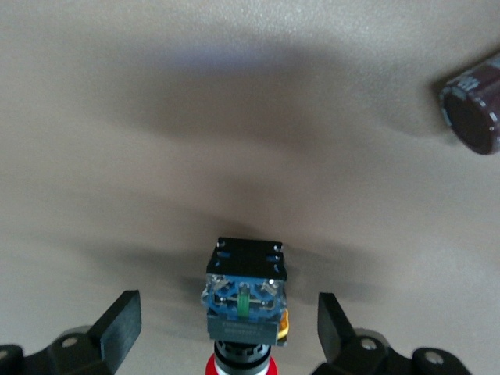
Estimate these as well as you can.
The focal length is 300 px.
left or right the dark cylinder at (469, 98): right
